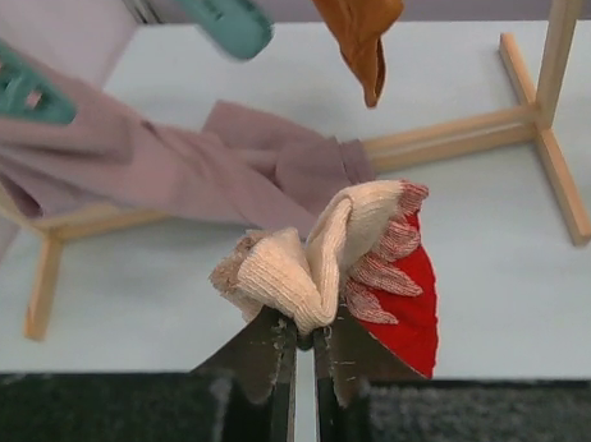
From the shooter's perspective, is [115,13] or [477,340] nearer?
[477,340]

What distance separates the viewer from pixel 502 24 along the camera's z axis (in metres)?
0.609

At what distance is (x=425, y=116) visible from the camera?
573mm

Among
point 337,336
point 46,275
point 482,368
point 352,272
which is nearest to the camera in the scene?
point 337,336

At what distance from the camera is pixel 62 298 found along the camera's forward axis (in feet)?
1.967

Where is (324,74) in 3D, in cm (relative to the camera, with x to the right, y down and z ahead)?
(3.8, -19.4, 65.4)

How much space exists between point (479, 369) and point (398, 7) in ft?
1.016

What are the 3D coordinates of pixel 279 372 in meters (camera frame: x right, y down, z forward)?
(-0.003, 0.024, 0.079)

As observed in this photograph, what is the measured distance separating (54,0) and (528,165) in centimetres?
66.0

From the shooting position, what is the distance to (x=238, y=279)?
0.387ft

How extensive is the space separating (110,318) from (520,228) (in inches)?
17.73

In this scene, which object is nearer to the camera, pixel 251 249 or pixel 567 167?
pixel 251 249

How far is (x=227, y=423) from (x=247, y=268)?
0.080m

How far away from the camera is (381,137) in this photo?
532mm

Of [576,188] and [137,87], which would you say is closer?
[576,188]

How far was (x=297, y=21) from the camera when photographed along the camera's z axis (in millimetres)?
758

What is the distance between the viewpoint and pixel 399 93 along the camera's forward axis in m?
0.601

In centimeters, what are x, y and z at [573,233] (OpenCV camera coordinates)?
(25.9, 1.1, 45.1)

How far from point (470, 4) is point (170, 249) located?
1.655 ft

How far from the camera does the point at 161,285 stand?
566 millimetres

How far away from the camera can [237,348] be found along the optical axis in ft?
0.297

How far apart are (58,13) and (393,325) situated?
2.442 ft

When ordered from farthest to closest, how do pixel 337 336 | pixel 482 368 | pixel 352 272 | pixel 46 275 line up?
pixel 46 275, pixel 482 368, pixel 352 272, pixel 337 336
